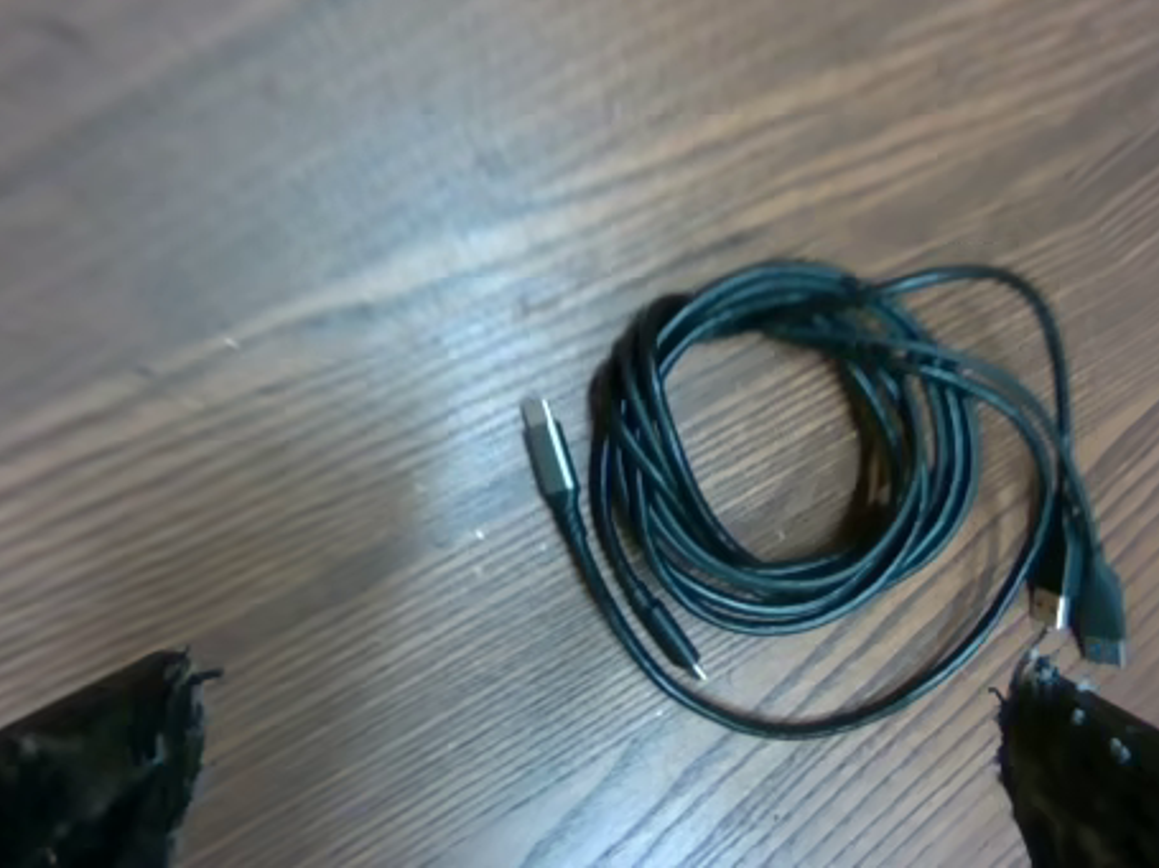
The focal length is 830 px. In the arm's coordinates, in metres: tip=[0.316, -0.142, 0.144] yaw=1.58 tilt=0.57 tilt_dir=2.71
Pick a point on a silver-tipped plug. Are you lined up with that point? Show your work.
Silver-tipped plug: at (543, 436)
Where the gripper would land: (471, 550)
Gap right in the image ≈ 0.021 m
Gap up in the image ≈ 0.034 m
Image right, in the arm's axes = (cos(yaw), sin(yaw)) = (cos(1.58), sin(1.58)) = (-0.009, 1.000)
Image up, in the arm's axes = (-sin(yaw), cos(yaw)) = (-1.000, -0.009)
Move = gap right * image right + gap up * image up = 0.021 * (-0.009, 1.000) + 0.034 * (-1.000, -0.009) = (-0.034, 0.021) m
Goal = tip + move = (0.316, -0.142) + (-0.034, 0.021) = (0.282, -0.121) m
Distance to move = sqrt((-0.034)^2 + 0.021^2) = 0.040 m
Lined up (within 0.02 m)? 0.040 >= 0.02, so no
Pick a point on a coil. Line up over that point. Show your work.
Coil: at (778, 296)
Where the gripper would land: (471, 550)
Gap right in the image ≈ 0.091 m
Gap up in the image ≈ 0.077 m
Image right, in the arm's axes = (cos(yaw), sin(yaw)) = (cos(1.58), sin(1.58)) = (-0.009, 1.000)
Image up, in the arm's axes = (-sin(yaw), cos(yaw)) = (-1.000, -0.009)
Move = gap right * image right + gap up * image up = 0.091 * (-0.009, 1.000) + 0.077 * (-1.000, -0.009) = (-0.078, 0.090) m
Goal = tip + move = (0.316, -0.142) + (-0.078, 0.090) = (0.238, -0.052) m
Distance to move = sqrt((-0.078)^2 + 0.090^2) = 0.119 m
Lined up to begin with (within 0.02 m)? 0.119 >= 0.02, so no
